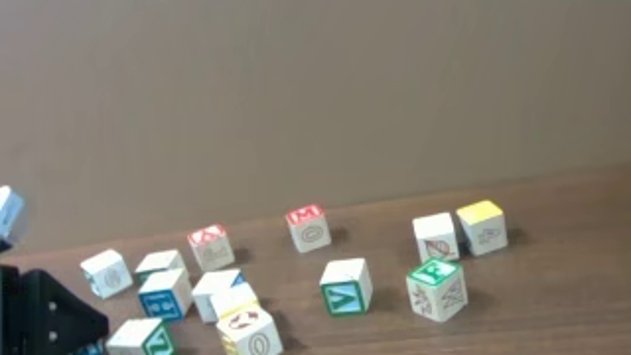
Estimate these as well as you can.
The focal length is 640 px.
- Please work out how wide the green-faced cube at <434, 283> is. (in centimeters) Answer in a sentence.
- The breadth of the green-faced cube at <434, 283> is about 3.9 cm.
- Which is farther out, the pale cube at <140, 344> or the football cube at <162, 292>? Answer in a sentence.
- Of the two, the pale cube at <140, 344> and the football cube at <162, 292>, the farther is the football cube.
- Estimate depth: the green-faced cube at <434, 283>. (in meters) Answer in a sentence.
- From the lens, the green-faced cube at <434, 283> is about 0.431 m away.
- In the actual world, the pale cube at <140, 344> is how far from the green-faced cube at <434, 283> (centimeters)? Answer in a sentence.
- The segment joining the pale cube at <140, 344> and the green-faced cube at <434, 283> has a length of 20.4 cm.
